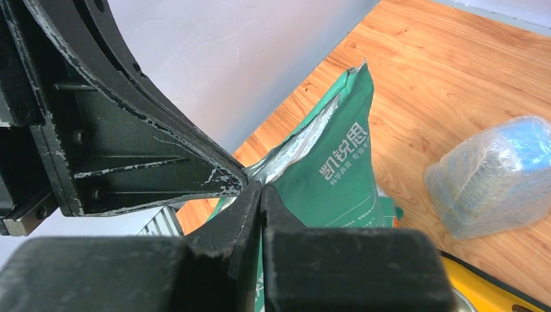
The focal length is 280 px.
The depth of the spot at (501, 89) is 425mm.
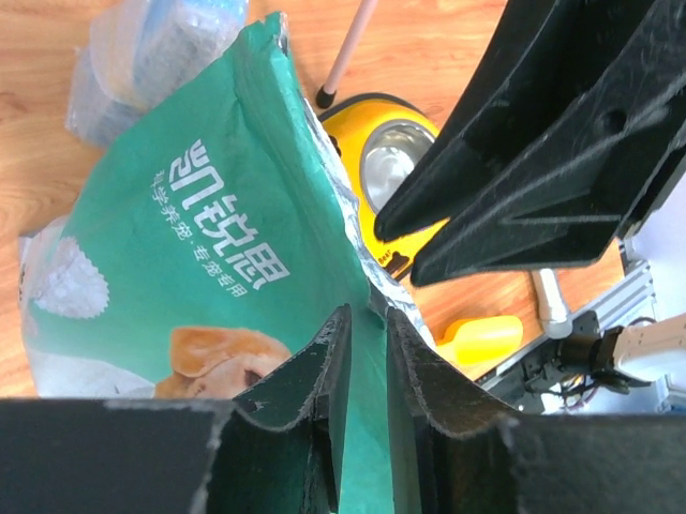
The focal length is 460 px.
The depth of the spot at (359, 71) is 563mm.
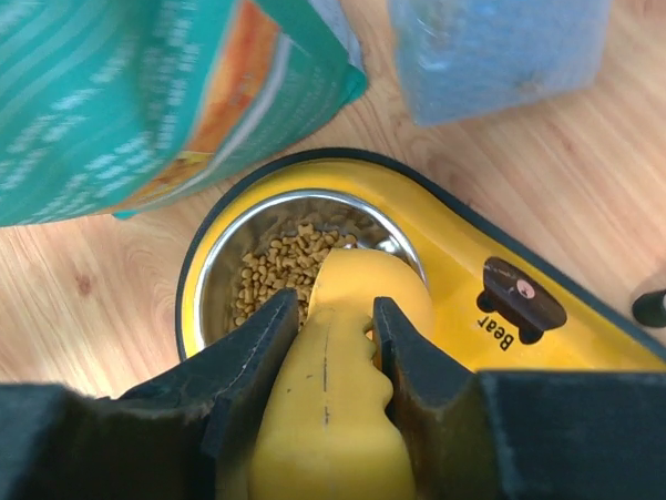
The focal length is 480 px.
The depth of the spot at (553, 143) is 284mm.
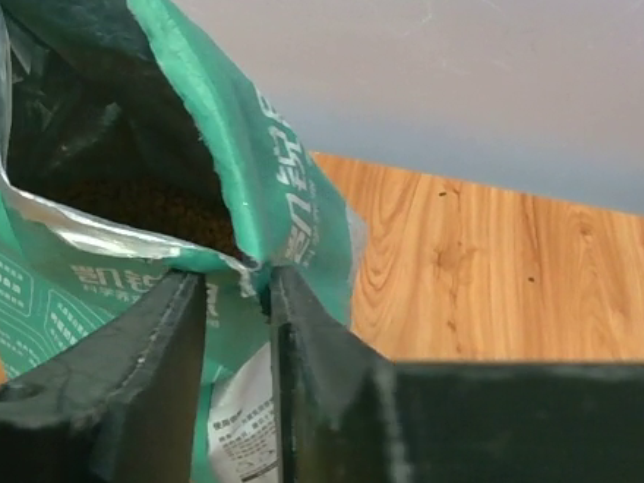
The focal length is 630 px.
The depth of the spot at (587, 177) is 659mm.
